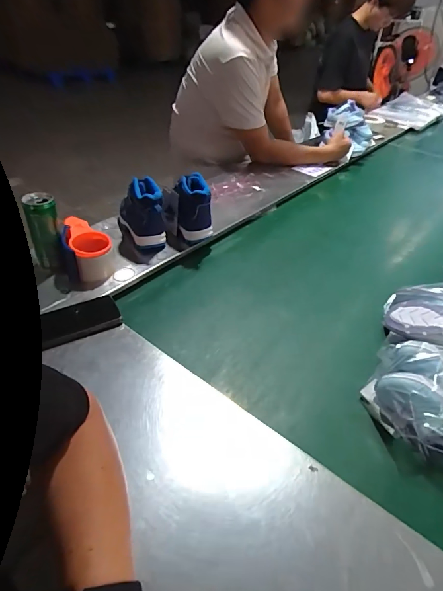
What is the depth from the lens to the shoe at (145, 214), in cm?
85.8
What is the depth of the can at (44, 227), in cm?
72.9
